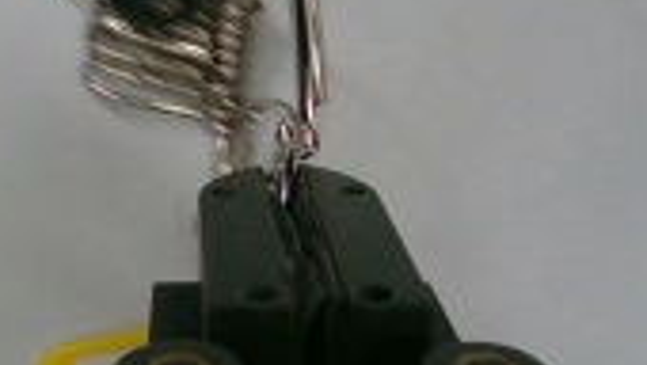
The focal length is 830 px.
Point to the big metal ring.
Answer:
(302, 20)

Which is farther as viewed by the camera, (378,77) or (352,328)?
(378,77)

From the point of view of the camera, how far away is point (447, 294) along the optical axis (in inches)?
7.34

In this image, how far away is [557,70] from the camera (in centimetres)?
18.0

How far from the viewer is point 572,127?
181 mm

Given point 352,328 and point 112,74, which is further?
point 112,74

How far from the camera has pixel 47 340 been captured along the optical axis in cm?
19.8

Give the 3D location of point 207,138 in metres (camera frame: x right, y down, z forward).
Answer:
(-0.027, -0.010, 0.190)

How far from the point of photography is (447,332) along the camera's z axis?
8.6 cm

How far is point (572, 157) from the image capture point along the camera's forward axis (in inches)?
7.15

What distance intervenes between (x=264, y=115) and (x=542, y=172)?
6.1 cm

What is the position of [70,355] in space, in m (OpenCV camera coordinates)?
(-0.062, 0.043, 0.196)

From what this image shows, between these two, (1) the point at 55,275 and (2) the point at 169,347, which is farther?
(1) the point at 55,275

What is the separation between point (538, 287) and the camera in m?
0.18

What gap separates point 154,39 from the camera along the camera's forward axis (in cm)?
18.4

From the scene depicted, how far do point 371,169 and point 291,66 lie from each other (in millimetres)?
29

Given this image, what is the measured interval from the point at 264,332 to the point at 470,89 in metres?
0.11
